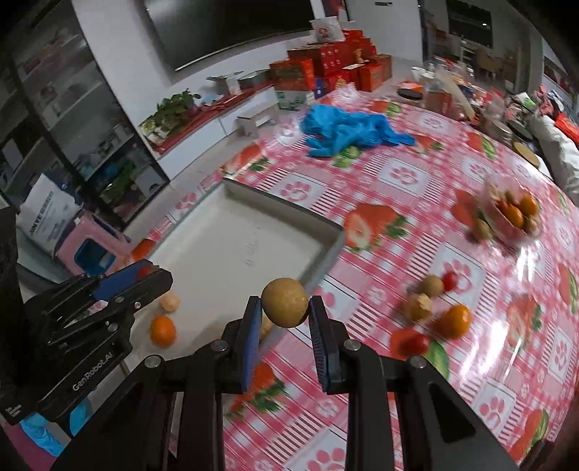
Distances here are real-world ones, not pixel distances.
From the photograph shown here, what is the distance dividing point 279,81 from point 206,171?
1.019 metres

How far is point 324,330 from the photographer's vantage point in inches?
3.49

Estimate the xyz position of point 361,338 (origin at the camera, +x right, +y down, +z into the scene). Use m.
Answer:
(0.076, 0.089, 0.197)

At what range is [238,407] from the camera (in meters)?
0.182

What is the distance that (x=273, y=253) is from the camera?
0.885 ft

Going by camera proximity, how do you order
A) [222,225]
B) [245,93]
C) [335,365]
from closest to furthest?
[335,365], [222,225], [245,93]

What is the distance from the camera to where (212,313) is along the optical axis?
24.3 centimetres

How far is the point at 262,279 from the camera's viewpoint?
0.254 metres

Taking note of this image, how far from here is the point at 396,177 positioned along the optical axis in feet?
0.982

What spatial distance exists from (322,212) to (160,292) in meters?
0.223

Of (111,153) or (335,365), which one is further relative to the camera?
(111,153)

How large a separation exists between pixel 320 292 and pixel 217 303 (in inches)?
4.71

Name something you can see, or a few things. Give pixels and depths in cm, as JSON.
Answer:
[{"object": "pale peeled fruit", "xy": [169, 301], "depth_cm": 24.1}, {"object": "red checked table", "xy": [415, 188], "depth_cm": 28.0}, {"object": "brown round fruit", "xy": [284, 302], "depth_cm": 10.9}]

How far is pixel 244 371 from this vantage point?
0.069 m

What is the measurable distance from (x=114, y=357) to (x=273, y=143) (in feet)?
1.334

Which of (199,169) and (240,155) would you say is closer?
(240,155)

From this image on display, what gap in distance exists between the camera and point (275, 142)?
391 millimetres

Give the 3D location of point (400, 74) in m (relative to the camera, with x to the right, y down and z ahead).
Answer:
(1.613, -2.399, 2.058)
